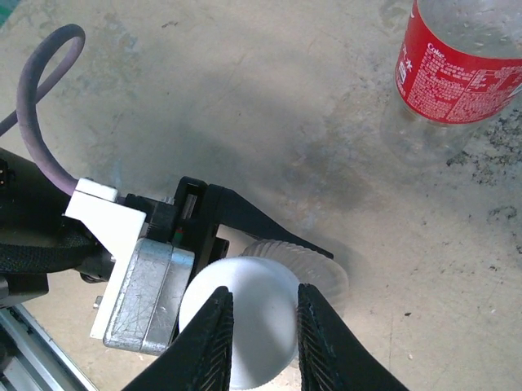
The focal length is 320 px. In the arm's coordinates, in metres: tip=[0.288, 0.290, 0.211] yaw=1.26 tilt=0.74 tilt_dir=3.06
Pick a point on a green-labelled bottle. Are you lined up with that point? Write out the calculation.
Green-labelled bottle: pixel (306, 265)
Going straight down, the gripper lands at: (267, 301)
Offset right in the picture ≈ 0.005 m
Offset up in the picture ≈ 0.012 m
Picture right, in the arm's axes = (cos(yaw), sin(yaw)) = (cos(1.26), sin(1.26)) = (0.306, 0.952)
Picture up, in the arm's axes = (-sin(yaw), cos(yaw)) = (-0.952, 0.306)
Move = offset right * picture right + offset up * picture up = 0.005 * (0.306, 0.952) + 0.012 * (-0.952, 0.306) = (-0.010, 0.008) m
Target = tip + move = (0.288, 0.290) + (-0.010, 0.008) = (0.278, 0.298) m
Distance to move = sqrt((-0.010)^2 + 0.008^2) = 0.013 m
Lined up (within 0.02 m)? 0.013 < 0.02, so yes
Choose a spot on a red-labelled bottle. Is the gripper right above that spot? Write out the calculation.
Red-labelled bottle: pixel (457, 65)
Going straight down, the gripper lands at: (267, 301)
Offset right in the picture ≈ 0.079 m
Offset up in the picture ≈ 0.098 m
Picture right, in the arm's axes = (cos(yaw), sin(yaw)) = (cos(1.26), sin(1.26)) = (0.306, 0.952)
Picture up, in the arm's axes = (-sin(yaw), cos(yaw)) = (-0.952, 0.306)
Move = offset right * picture right + offset up * picture up = 0.079 * (0.306, 0.952) + 0.098 * (-0.952, 0.306) = (-0.069, 0.105) m
Target = tip + move = (0.288, 0.290) + (-0.069, 0.105) = (0.219, 0.395) m
Distance to move = sqrt((-0.069)^2 + 0.105^2) = 0.126 m
Lined up (within 0.02 m)? 0.126 >= 0.02, so no
